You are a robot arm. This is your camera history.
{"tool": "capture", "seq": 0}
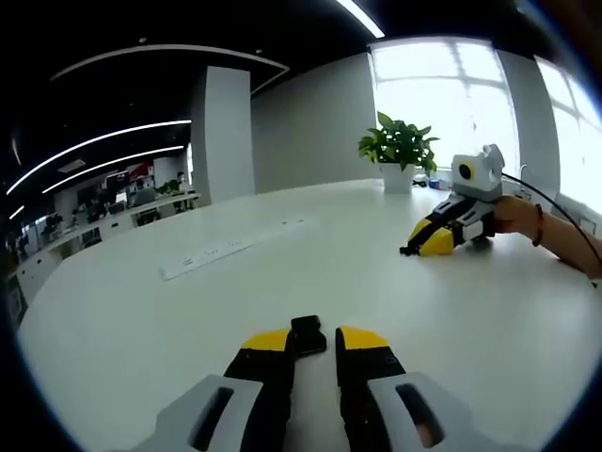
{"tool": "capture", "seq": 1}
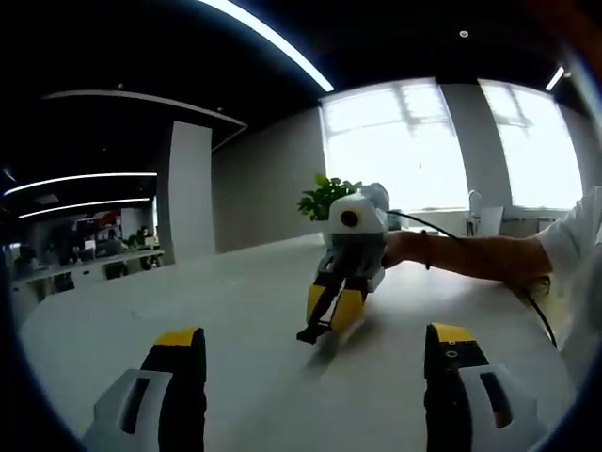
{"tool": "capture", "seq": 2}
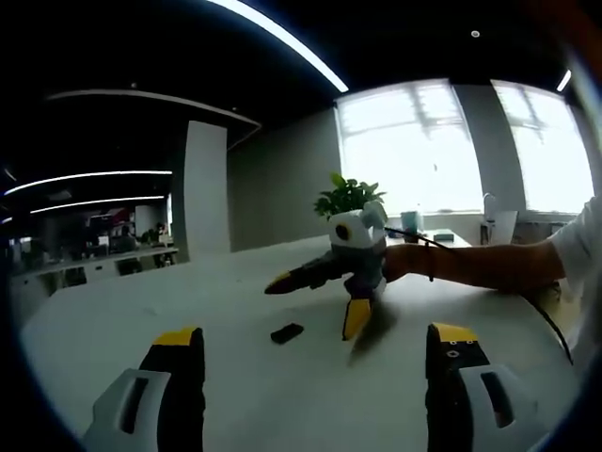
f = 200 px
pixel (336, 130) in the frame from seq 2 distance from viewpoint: 2536 mm
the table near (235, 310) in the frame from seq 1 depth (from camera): 304 mm
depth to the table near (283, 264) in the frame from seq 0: 235 mm
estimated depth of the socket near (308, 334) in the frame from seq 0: 117 mm
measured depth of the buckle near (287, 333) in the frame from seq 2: 236 mm
